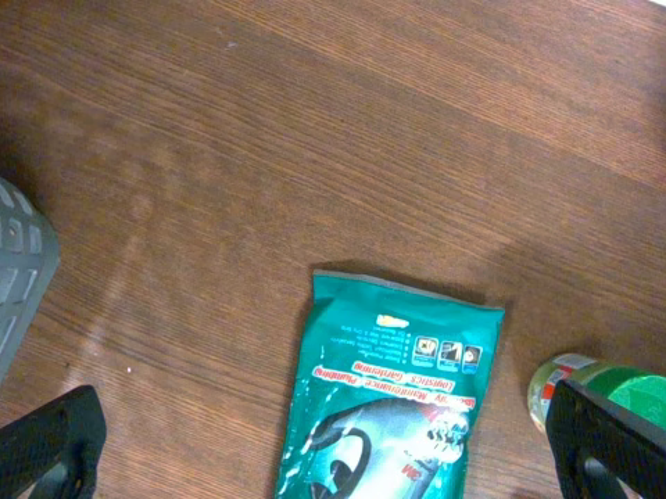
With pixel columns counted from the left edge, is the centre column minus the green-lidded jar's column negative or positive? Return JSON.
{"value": "negative"}
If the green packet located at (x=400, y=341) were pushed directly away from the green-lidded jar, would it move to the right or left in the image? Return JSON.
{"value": "left"}
